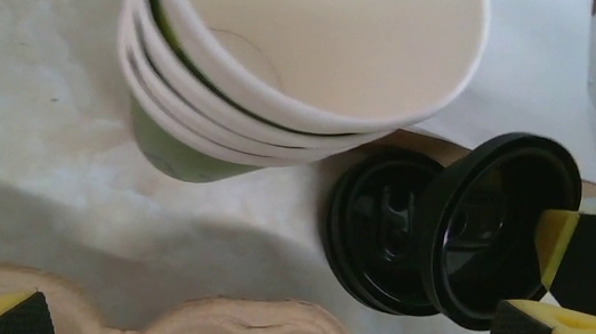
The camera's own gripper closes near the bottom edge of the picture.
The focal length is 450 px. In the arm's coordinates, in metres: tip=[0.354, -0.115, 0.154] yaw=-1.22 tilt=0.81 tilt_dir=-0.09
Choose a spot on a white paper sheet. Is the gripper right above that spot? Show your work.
White paper sheet: pixel (528, 88)
Where the gripper would land: (151, 292)
Offset right in the image ≈ 0.225 m
Offset up in the image ≈ 0.128 m
Image right, in the arm's axes = (cos(yaw), sin(yaw)) = (cos(-1.22), sin(-1.22)) = (0.344, -0.939)
Image up, in the arm's axes = (-sin(yaw), cos(yaw)) = (0.939, 0.344)
Move = offset right * image right + offset up * image up = 0.225 * (0.344, -0.939) + 0.128 * (0.939, 0.344) = (0.198, -0.167) m
Goal = tip + move = (0.354, -0.115) + (0.198, -0.167) = (0.552, -0.282) m
Length of the move = sqrt(0.198^2 + (-0.167)^2) = 0.259 m
Lined up (within 0.02 m)? 0.259 >= 0.02, so no
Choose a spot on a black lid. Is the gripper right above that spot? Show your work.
Black lid: pixel (370, 245)
Where the gripper would land: (151, 292)
Offset right in the image ≈ 0.111 m
Offset up in the image ≈ 0.025 m
Image right, in the arm's axes = (cos(yaw), sin(yaw)) = (cos(-1.22), sin(-1.22)) = (0.344, -0.939)
Image up, in the arm's axes = (-sin(yaw), cos(yaw)) = (0.939, 0.344)
Move = offset right * image right + offset up * image up = 0.111 * (0.344, -0.939) + 0.025 * (0.939, 0.344) = (0.062, -0.096) m
Goal = tip + move = (0.354, -0.115) + (0.062, -0.096) = (0.416, -0.211) m
Length of the move = sqrt(0.062^2 + (-0.096)^2) = 0.114 m
Lined up (within 0.02 m)? 0.114 >= 0.02, so no
